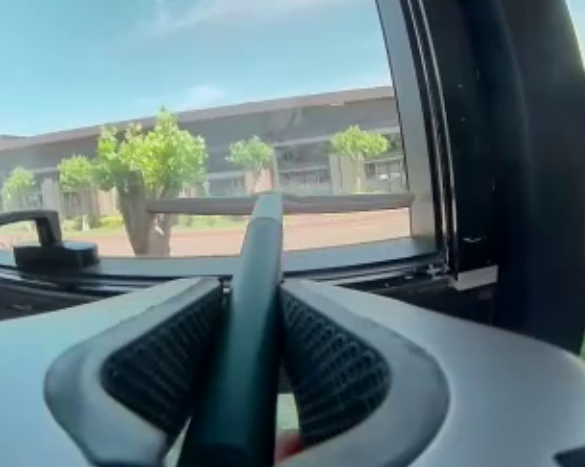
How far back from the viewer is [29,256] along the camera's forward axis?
256 mm

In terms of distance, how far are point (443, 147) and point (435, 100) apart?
36mm

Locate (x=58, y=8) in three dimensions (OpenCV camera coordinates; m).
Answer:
(-0.325, -0.288, 0.239)

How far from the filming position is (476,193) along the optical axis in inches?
8.01

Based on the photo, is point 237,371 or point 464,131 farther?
point 464,131

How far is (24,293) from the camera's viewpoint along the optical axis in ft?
0.78

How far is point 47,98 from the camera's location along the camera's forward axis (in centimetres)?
27.5

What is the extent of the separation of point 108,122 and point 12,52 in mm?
232

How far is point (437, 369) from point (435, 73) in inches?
8.18

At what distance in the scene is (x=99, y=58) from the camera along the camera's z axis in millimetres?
262

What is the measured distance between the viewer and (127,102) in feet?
0.91

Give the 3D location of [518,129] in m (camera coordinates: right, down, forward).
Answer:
(0.162, -0.061, 0.174)

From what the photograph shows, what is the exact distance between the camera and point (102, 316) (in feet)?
0.24

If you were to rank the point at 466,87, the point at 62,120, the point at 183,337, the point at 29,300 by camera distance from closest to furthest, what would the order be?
the point at 183,337 → the point at 466,87 → the point at 29,300 → the point at 62,120

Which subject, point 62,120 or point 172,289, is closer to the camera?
point 172,289

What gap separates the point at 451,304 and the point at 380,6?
0.27 m

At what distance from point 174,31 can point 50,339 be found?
0.33 meters

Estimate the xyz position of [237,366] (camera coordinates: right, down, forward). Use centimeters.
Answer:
(-1.7, 4.5, 9.8)

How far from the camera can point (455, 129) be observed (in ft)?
0.63

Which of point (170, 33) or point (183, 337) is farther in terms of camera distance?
point (170, 33)

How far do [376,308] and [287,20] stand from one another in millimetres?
293

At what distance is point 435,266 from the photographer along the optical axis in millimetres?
234

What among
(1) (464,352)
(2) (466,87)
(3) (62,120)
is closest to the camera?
(1) (464,352)
